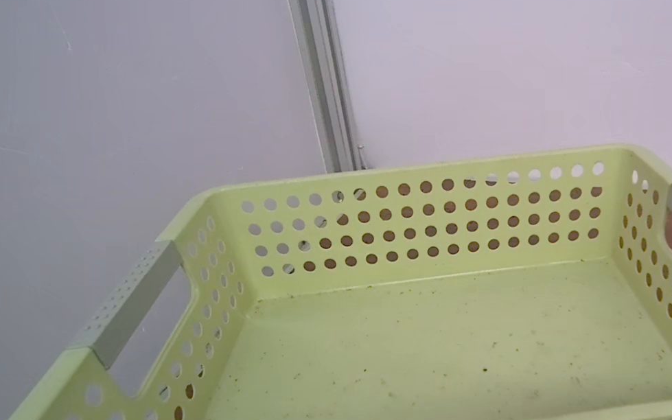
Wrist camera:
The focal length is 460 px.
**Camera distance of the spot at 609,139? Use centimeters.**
41.6 centimeters

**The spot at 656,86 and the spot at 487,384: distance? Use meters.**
0.324 meters

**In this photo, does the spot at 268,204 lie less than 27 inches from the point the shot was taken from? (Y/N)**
Y

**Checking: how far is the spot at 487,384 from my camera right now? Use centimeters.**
23.7 centimeters

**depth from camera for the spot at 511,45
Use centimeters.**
43.2 centimeters

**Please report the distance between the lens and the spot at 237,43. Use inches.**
16.9 inches

